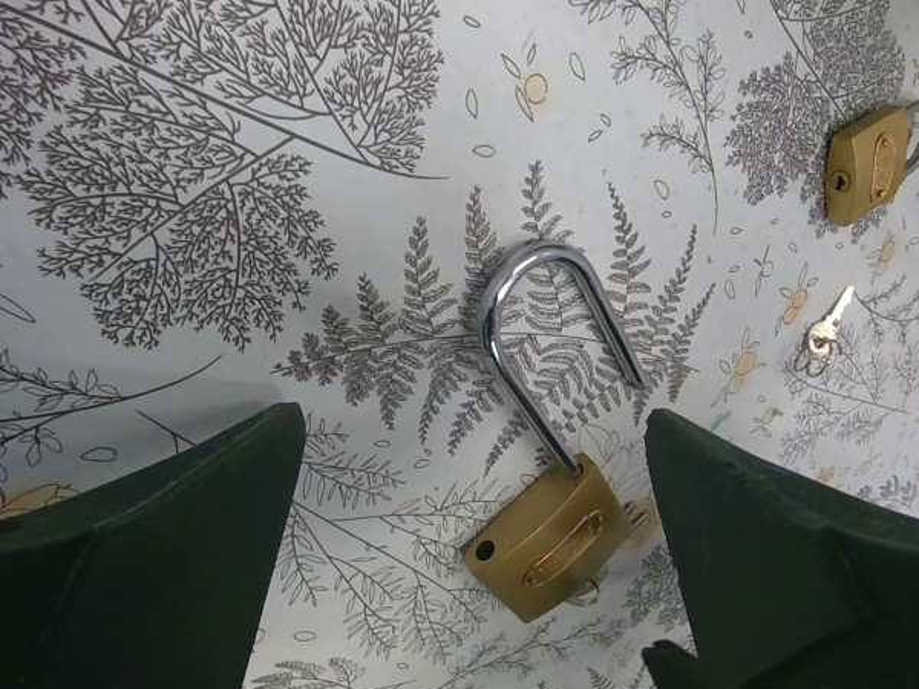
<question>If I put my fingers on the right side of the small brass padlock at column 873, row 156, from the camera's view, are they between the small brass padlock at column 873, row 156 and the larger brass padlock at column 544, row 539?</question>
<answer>no</answer>
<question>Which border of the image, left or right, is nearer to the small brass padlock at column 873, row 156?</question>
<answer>right</answer>
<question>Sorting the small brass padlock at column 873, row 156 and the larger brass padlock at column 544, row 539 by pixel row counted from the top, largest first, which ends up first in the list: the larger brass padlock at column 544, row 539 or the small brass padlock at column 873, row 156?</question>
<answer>the larger brass padlock</answer>
